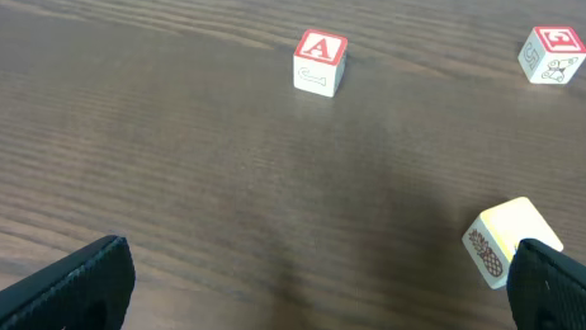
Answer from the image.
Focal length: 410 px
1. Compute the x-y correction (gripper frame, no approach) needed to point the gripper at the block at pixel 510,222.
right: 0.095m, down: 0.063m
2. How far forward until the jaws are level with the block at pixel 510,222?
0.085m
